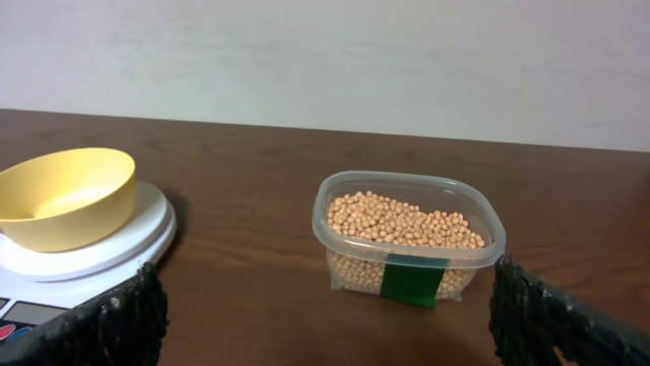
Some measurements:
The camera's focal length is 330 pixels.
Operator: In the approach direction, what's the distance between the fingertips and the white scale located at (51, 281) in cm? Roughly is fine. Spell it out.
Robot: fourteen centimetres
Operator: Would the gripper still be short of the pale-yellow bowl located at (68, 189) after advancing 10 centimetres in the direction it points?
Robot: yes
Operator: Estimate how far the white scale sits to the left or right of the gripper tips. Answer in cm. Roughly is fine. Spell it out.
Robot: twenty-two centimetres left
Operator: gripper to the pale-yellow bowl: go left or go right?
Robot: left
